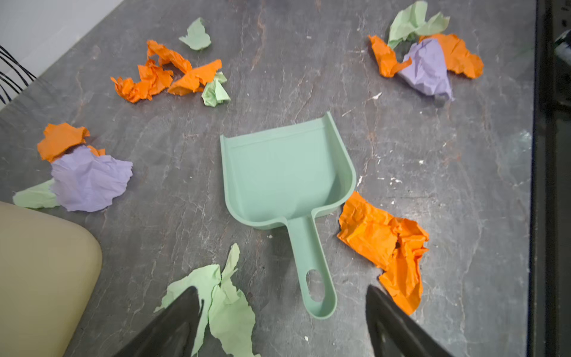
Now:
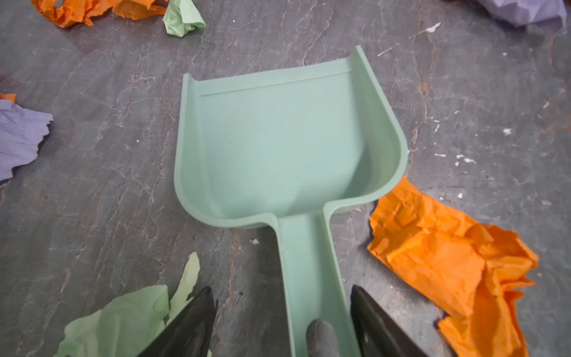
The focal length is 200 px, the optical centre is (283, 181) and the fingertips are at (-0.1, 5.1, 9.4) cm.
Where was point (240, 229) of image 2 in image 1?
[261, 229]
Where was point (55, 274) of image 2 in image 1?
[146, 263]
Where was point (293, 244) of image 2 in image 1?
[296, 234]
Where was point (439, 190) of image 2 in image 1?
[380, 200]
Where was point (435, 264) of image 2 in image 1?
[372, 241]
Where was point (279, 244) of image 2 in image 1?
[289, 234]
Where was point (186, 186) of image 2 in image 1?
[232, 204]
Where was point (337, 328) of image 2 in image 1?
[322, 275]
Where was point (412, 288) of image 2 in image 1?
[362, 256]
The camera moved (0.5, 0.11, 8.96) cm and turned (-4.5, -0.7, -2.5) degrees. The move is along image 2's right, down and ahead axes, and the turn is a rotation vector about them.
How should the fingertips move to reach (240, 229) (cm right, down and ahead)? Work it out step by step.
Same point in image 1: (261, 229)
Lens distortion: small
With the camera's turn undone = (261, 229) rotated by (4.5, 0.7, 2.5) degrees = (262, 212)
Disparity in x = 262 - 240 = 22 px
Pixels from centre = 262 - 283 = -21 px
Depth = (focal length × move right - pixels from centre × move ahead) / disparity = (200 × 0.5 - (-21) × 8.96) / 22 = (100 - (-188.16)) / 22 = 288.16 / 22 = 13.1 cm
Right of the camera = (x - centre x) × depth / focal length = (240 - 283) × 13.1 / 200 = -2.8 cm
Down from the camera = (y - centre y) × depth / focal length = (229 - 181) × 13.1 / 200 = 3.1 cm
Offset = (right, down, depth) - fingertips = (-2.8, 3.1, 13.1) - (-0.1, 5.1, 9.4) = (-2.7, -2.0, 3.7) cm
Between the fingers? no
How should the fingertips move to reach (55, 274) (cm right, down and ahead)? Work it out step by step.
Same point in image 1: (146, 263)
Lens distortion: small
With the camera's turn undone = (146, 263) rotated by (4.5, 0.7, 2.5) degrees = (150, 239)
Disparity in x = 150 - 55 = 95 px
Pixels from centre = 150 - 283 = -133 px
Depth = (focal length × move right - pixels from centre × move ahead) / disparity = (200 × 0.5 - (-133) × 8.96) / 95 = (100 - (-1191.68)) / 95 = 1291.68 / 95 = 13.6 cm
Right of the camera ≈ -15.6 cm
Down from the camera ≈ 5.9 cm
Offset = (right, down, depth) - fingertips = (-15.6, 5.9, 13.6) - (-0.1, 5.1, 9.4) = (-15.5, 0.8, 4.2) cm
Between the fingers? no
